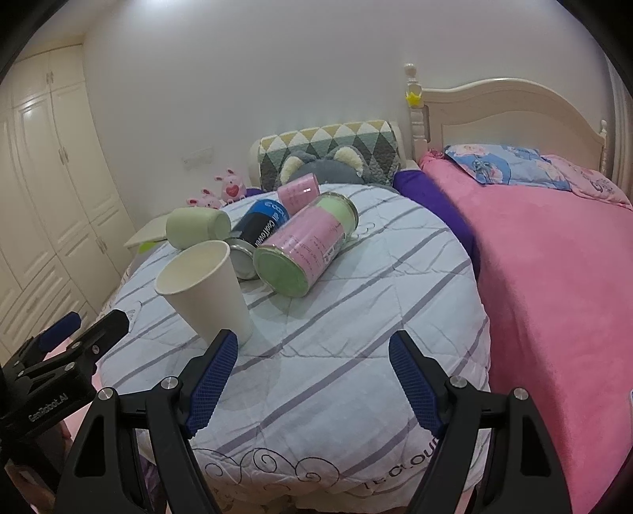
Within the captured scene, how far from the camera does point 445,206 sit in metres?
0.657

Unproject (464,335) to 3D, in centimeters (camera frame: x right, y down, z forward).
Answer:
(13.3, 5.6, 17.8)

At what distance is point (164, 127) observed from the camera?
1.149m

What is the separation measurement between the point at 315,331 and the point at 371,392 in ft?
0.249

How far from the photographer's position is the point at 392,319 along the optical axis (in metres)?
0.201

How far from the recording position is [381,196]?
1.363 ft

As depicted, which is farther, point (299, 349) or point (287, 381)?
point (299, 349)

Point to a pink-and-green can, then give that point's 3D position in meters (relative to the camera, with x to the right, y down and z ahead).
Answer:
(304, 245), at (-0.007, -0.024, 0.232)

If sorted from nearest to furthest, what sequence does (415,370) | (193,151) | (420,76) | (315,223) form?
(415,370), (315,223), (420,76), (193,151)

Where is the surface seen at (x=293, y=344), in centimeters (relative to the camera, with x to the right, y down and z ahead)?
(-1.6, 6.4, 20.5)

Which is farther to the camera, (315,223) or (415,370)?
(315,223)

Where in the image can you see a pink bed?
[554,276]

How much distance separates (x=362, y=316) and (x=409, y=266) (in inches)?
3.35

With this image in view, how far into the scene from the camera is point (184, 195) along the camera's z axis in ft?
4.841

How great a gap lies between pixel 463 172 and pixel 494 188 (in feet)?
0.620

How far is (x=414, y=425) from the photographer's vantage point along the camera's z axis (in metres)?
0.133

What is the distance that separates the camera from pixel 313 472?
0.121 m

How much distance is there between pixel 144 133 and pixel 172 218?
4.807 ft

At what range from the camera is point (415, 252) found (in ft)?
0.886
